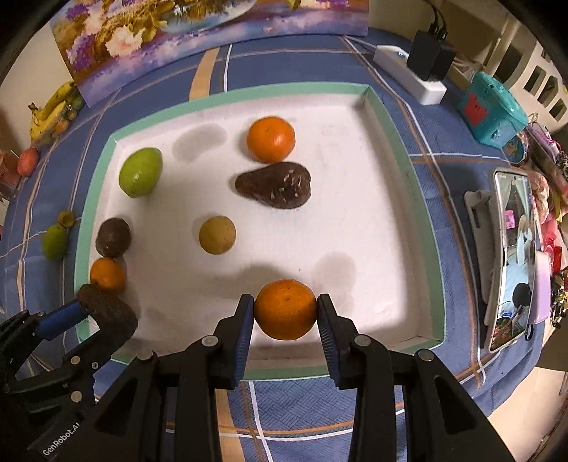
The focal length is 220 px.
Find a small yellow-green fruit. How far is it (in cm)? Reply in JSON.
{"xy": [217, 235], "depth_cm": 13.8}
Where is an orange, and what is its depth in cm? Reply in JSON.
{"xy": [271, 139], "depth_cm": 14.8}
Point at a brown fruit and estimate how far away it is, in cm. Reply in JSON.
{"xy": [275, 185], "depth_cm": 13.9}
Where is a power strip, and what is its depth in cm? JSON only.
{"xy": [408, 76], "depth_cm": 18.5}
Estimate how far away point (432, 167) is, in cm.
16.7
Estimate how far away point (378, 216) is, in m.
0.157
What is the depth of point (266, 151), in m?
0.153
